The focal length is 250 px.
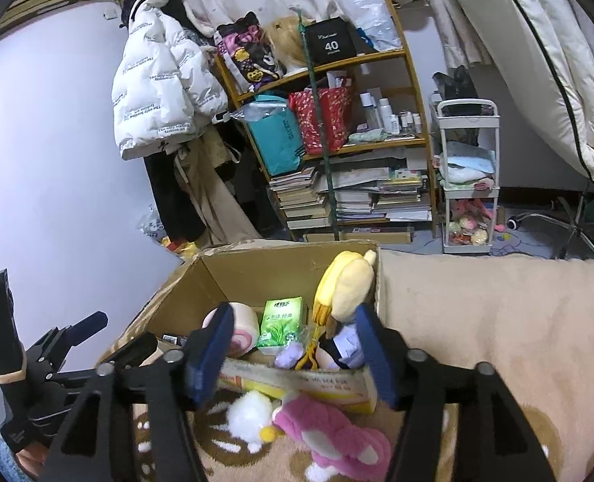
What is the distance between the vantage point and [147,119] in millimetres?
628

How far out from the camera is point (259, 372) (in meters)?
0.176

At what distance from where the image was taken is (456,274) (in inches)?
11.83

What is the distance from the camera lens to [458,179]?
634 millimetres

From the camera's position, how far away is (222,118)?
33.58 inches

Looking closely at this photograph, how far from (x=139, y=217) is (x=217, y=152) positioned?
0.538 metres

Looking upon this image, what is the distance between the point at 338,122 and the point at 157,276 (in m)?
1.172

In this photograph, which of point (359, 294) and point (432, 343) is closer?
point (359, 294)

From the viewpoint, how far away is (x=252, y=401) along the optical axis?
203 millimetres

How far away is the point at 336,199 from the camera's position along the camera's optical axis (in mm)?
1021

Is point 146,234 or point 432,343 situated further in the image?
point 146,234

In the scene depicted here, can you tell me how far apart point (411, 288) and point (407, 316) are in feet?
0.158

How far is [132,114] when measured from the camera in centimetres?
61.2

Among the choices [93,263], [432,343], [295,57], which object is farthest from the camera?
[93,263]

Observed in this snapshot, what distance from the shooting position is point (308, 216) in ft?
3.648

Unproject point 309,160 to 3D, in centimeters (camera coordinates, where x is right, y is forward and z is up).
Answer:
(5.0, 97.9, 33.0)

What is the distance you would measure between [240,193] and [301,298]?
0.943m

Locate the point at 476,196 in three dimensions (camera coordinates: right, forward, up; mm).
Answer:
(571, 631, 142)

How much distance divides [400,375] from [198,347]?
0.070 metres

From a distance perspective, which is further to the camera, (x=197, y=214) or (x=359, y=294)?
(x=197, y=214)

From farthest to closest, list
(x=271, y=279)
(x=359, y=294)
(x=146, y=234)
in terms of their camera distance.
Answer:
(x=146, y=234)
(x=271, y=279)
(x=359, y=294)

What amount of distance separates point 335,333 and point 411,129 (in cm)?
84.5

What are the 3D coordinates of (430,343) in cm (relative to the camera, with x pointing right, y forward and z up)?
(15.4, 23.8, -11.7)
